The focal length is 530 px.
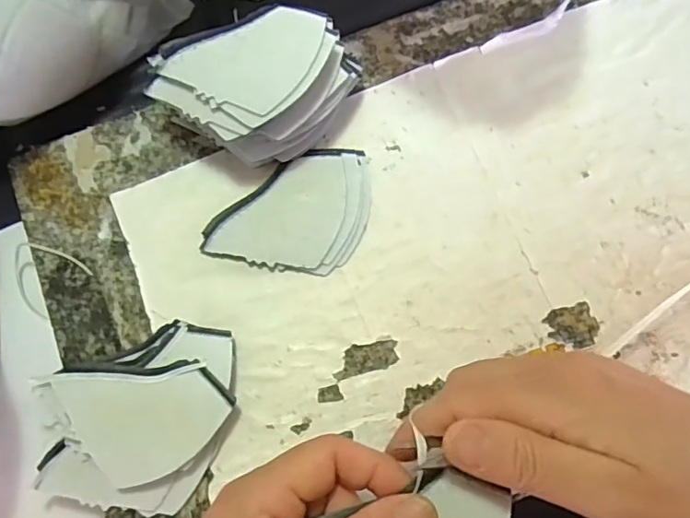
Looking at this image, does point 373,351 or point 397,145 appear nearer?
point 373,351

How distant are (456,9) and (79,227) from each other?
284 millimetres

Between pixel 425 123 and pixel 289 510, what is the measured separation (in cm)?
24.1

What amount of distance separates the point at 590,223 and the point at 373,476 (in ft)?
0.678

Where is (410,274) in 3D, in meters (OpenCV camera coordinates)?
(0.038, 0.009, 0.320)

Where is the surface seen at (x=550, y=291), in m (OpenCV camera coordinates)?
(0.119, 0.019, 0.322)

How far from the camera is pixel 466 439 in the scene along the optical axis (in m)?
0.204

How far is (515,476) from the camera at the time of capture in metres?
0.199

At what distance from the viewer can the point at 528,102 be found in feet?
1.152

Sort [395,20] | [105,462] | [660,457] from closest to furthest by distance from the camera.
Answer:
[660,457] < [105,462] < [395,20]

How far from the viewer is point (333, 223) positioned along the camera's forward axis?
31.7 centimetres

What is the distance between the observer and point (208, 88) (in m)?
0.289

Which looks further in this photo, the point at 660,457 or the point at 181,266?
the point at 181,266

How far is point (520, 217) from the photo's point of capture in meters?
0.332

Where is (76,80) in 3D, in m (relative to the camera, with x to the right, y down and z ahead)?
(-0.171, -0.113, 0.328)

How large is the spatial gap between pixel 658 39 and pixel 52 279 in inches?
16.34

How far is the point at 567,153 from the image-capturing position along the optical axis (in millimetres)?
344

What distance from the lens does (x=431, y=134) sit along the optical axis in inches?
13.53

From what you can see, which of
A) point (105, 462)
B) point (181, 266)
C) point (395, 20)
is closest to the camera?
point (105, 462)

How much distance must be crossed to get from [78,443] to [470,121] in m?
0.298

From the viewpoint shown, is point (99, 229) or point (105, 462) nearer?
point (105, 462)

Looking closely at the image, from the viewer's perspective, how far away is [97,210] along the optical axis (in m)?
0.320

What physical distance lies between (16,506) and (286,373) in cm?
18.2
